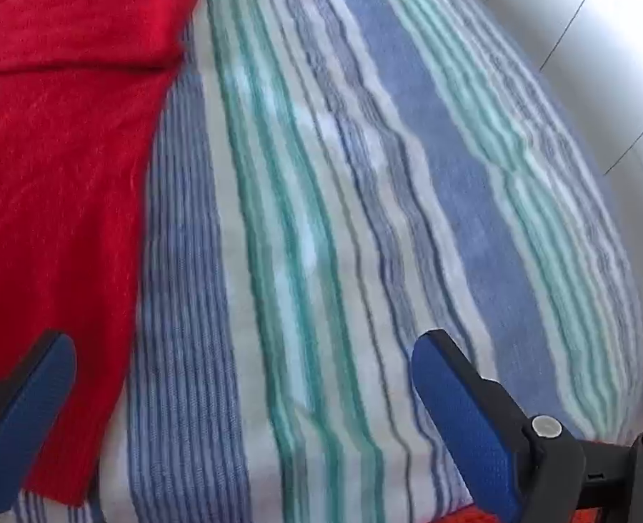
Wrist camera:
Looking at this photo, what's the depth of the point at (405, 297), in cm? Roughly 25.0 cm.
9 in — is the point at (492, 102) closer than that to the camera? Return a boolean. False
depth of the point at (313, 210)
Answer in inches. Roughly 10.1 in.
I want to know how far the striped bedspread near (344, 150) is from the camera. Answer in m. Roughly 0.285 m.
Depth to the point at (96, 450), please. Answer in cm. Roughly 16.4 cm.
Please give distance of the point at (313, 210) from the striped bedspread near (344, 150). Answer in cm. Roughly 5.6 cm.
